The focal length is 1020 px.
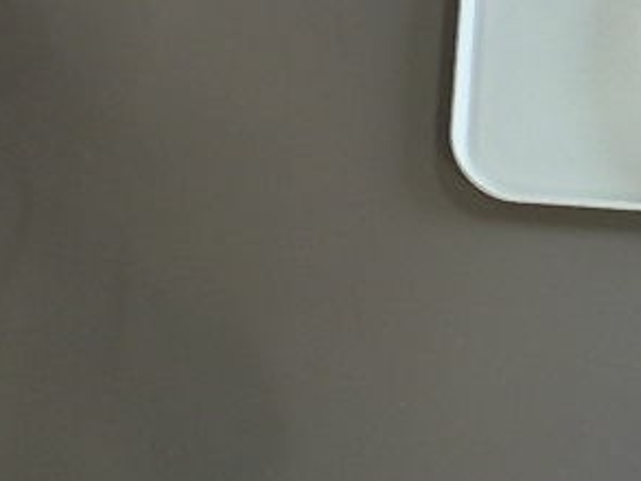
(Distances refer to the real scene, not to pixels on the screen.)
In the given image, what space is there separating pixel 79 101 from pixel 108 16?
41mm

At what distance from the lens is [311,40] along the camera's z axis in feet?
1.486

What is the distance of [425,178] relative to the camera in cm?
44.0

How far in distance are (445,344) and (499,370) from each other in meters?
0.025

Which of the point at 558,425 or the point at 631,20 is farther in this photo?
the point at 631,20

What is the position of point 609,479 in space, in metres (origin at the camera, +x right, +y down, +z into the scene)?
(0.118, 0.098, 0.414)

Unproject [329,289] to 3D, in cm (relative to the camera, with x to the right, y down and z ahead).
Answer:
(0.4, 2.1, 43.2)

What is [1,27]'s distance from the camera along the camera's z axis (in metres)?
0.458

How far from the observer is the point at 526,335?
426 mm

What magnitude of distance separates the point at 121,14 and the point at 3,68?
2.24 inches

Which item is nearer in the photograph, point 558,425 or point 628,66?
point 558,425

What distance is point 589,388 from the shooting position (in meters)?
0.421

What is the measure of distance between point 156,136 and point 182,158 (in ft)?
0.050

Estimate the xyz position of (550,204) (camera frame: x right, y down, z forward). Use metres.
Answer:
(0.099, -0.016, 0.436)

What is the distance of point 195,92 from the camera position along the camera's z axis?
17.72 inches

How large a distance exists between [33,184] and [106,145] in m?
0.035

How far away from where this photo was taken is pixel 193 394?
1.396ft

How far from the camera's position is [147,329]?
0.431 metres

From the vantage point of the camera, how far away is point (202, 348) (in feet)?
1.408

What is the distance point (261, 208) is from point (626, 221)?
15.8cm
